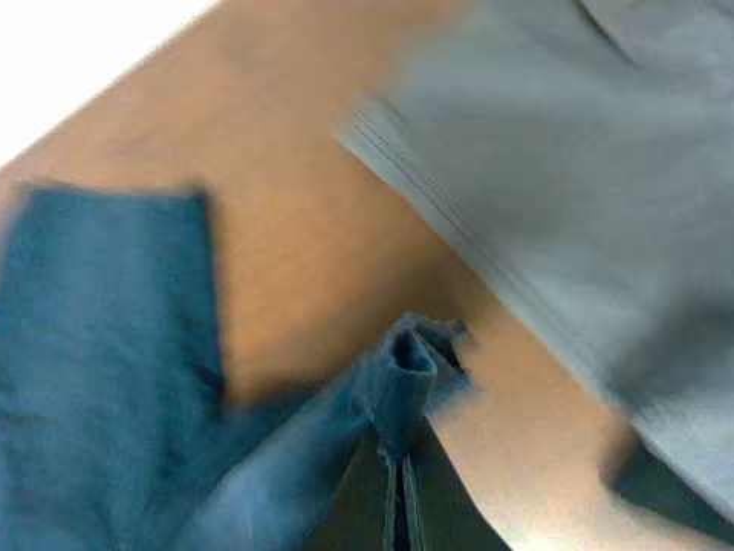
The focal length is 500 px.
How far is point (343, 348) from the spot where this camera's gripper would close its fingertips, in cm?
25.9

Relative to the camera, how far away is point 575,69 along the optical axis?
31.9 cm

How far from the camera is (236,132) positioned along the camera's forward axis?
43.1 cm

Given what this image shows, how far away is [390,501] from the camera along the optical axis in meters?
0.069

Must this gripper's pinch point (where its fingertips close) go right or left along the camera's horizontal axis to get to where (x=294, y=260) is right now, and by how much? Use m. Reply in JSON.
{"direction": "left", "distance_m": 0.060}

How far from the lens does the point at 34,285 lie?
18.68 inches

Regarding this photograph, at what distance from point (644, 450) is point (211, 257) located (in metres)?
0.335

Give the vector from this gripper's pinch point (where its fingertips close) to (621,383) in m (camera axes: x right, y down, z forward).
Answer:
(0.143, 0.028, 0.185)

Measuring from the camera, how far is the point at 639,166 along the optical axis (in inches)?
11.86

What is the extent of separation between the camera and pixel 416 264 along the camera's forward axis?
0.346 m

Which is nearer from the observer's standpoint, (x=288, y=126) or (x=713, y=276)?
(x=713, y=276)

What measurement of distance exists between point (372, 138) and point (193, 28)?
0.241 m

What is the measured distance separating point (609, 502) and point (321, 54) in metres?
0.387

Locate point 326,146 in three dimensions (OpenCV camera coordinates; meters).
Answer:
(-0.031, -0.102, 0.394)

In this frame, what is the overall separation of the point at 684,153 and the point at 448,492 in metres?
0.310

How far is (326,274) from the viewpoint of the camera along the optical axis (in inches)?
14.55

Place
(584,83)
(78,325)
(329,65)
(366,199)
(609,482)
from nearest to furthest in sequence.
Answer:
(609,482)
(584,83)
(366,199)
(329,65)
(78,325)

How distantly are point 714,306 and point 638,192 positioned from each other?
0.266 feet

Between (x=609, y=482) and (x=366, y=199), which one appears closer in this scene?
(x=609, y=482)

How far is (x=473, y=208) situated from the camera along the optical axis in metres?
0.335

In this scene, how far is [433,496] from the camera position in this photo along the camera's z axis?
0.066m

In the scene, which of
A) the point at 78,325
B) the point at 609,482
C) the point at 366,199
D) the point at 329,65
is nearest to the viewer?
the point at 609,482

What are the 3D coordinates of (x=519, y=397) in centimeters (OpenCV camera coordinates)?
(9.4, 7.5, 30.2)

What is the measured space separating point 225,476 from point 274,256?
0.162 meters

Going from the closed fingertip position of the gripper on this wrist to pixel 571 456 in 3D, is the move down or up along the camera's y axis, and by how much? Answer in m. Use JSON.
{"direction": "down", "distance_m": 0.072}

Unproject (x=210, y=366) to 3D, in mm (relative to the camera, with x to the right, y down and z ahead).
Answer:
(-119, 70, 387)
